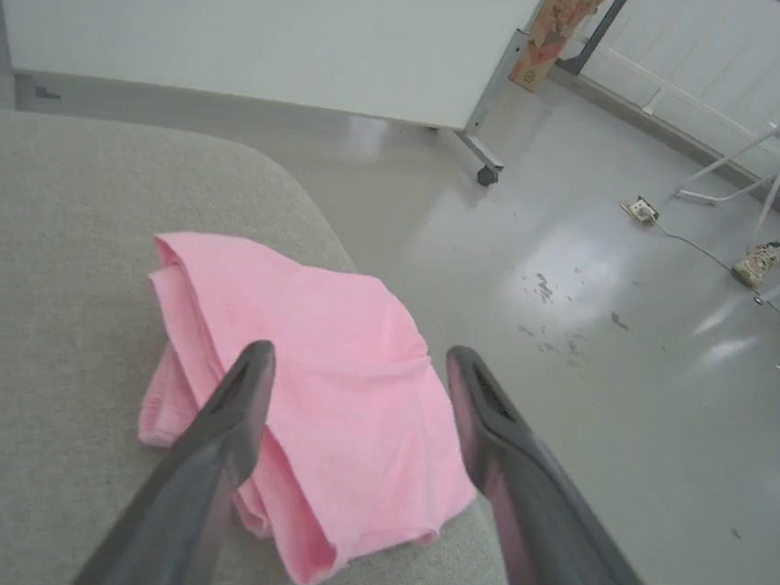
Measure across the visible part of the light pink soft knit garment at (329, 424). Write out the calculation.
Real span: about 16.5 cm
Edge pixels: (161, 270), (440, 526)
Apparent span = sqrt((440 - 161)^2 + (526 - 270)^2) = 379 px
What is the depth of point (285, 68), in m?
1.007
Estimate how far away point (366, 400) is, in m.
0.207
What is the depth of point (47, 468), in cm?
16.8
